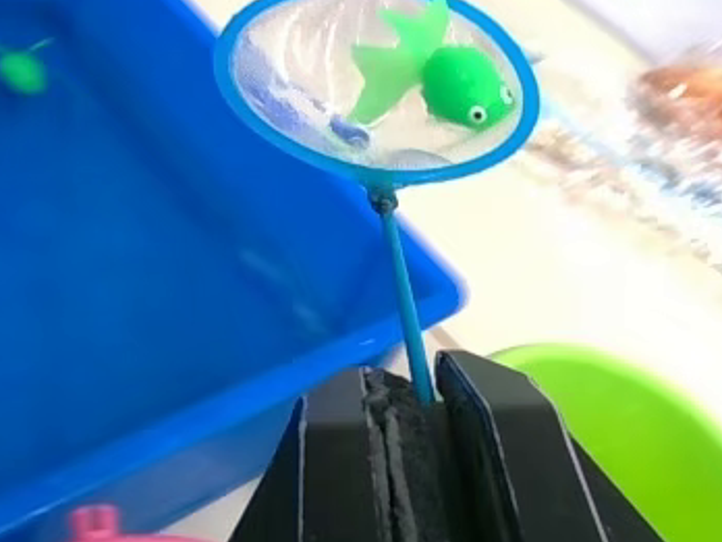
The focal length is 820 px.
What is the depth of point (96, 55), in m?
0.372
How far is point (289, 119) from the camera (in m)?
0.179
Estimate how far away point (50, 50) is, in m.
0.377
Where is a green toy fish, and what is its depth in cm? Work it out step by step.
Position in the image: (438, 67)
Edges: (352, 55), (493, 63)
Span in pixels = √((493 − 352)² + (63 − 55)²) = 141 px
Real span ≈ 3.3 cm
Distance = focal length × real span / span in pixels = 820 × 3.3 / 141 = 19.2 cm
